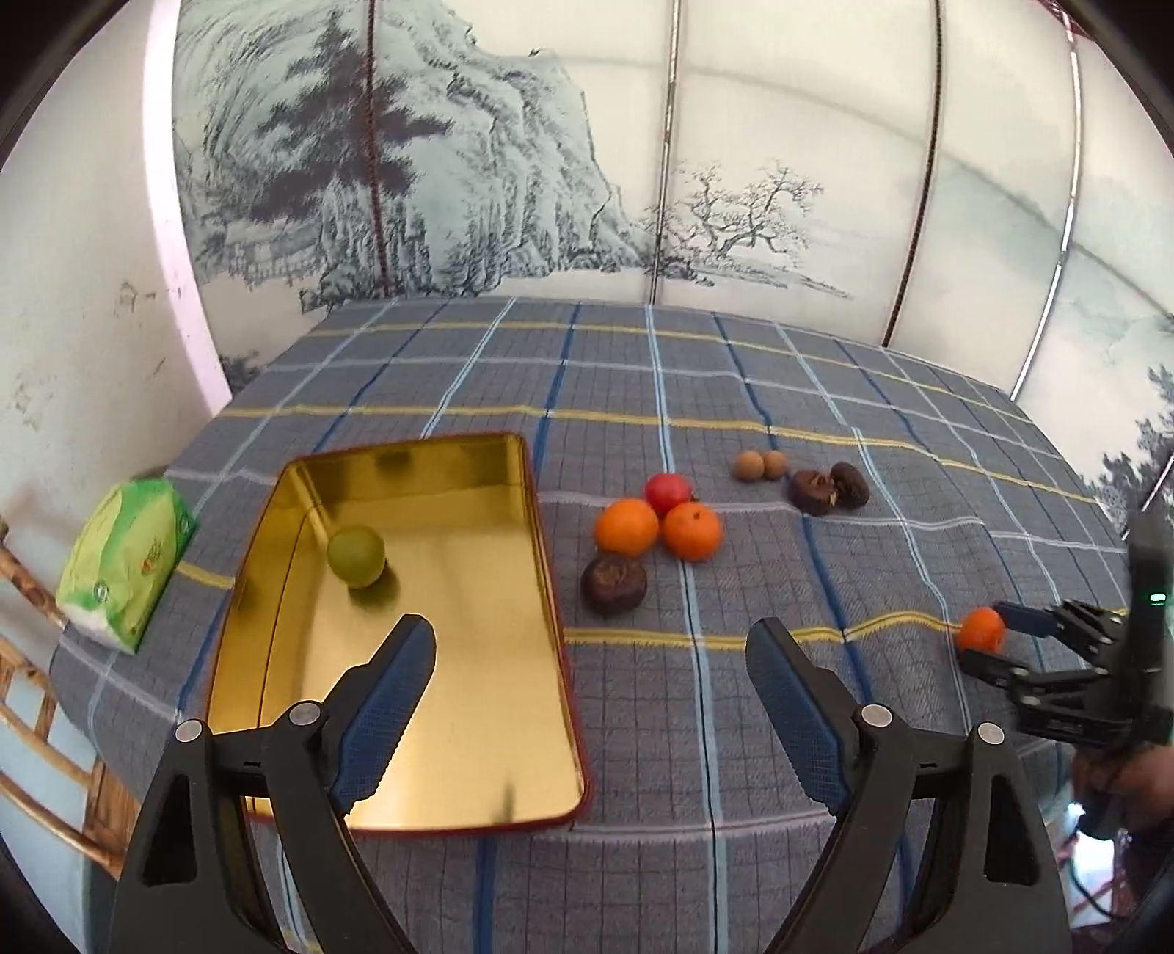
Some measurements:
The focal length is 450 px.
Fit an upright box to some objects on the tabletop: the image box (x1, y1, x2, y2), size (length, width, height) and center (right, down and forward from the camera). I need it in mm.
- dark brown mushroom: [580, 553, 648, 616]; [34, 31, 22]; [15, 64, 254] mm

